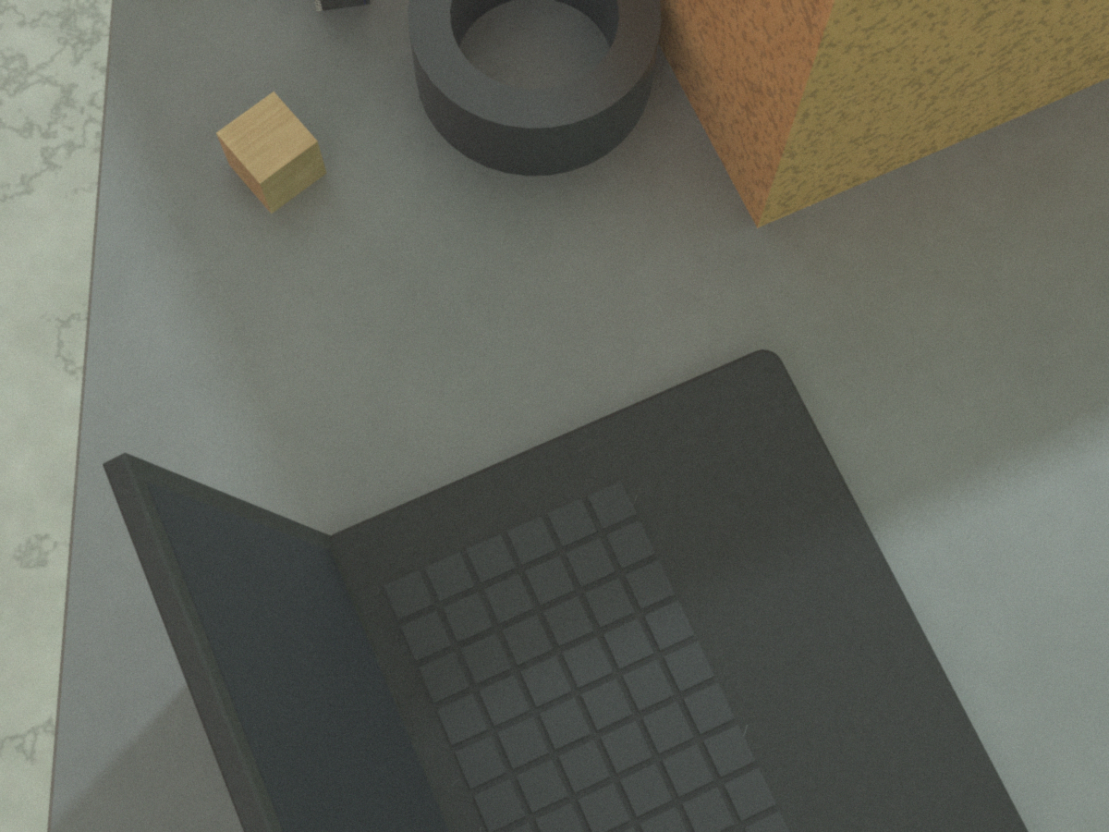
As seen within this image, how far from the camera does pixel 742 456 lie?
67.9 centimetres

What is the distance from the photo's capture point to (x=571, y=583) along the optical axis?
66.1 centimetres

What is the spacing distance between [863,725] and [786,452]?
120mm

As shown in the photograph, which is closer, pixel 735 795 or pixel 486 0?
pixel 735 795

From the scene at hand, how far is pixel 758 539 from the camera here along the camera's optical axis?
0.669m

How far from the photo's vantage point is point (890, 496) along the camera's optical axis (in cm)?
68.7

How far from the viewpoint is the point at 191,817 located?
643 mm

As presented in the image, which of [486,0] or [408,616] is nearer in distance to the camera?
[408,616]

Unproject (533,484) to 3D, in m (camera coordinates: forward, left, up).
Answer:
(0.674, 0.009, -0.030)

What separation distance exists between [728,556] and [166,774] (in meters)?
0.253

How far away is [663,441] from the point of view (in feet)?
2.234

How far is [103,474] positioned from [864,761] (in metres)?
0.349

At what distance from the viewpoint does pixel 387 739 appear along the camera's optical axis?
23.70 inches

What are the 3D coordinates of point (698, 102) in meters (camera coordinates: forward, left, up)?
(0.730, -0.067, 0.147)

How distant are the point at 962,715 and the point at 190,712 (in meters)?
0.323

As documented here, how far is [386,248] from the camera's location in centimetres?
71.8

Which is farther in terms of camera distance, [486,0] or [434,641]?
[486,0]
